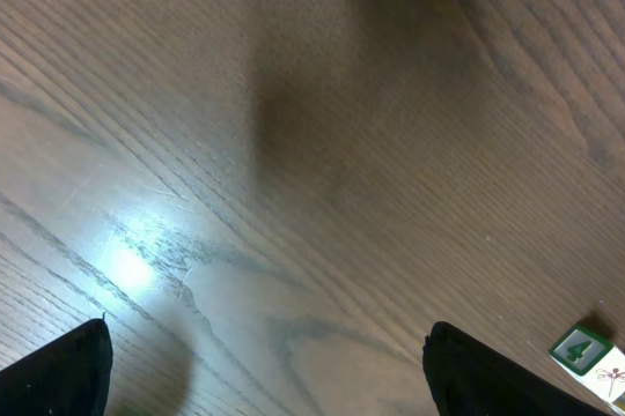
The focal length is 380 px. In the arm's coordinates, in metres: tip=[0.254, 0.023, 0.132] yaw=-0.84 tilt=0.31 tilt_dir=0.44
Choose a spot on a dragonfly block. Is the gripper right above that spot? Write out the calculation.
Dragonfly block: at (586, 354)
Where the gripper would land: (246, 226)
Offset right in the image: about 0.225 m
Offset up in the image: about -0.083 m
Image right, in the arm's axes = (cos(yaw), sin(yaw)) = (cos(-0.84), sin(-0.84)) = (0.667, -0.745)
Image up, in the arm's axes = (-sin(yaw), cos(yaw)) = (0.745, 0.667)
Move = offset right * image right + offset up * image up = 0.225 * (0.667, -0.745) + (-0.083) * (0.745, 0.667) = (0.088, -0.223) m
Goal = tip + move = (0.254, 0.023) + (0.088, -0.223) = (0.342, -0.200) m
Distance to move = sqrt(0.088^2 + (-0.223)^2) = 0.240 m
Lined up (within 0.02 m)? 0.240 >= 0.02, so no
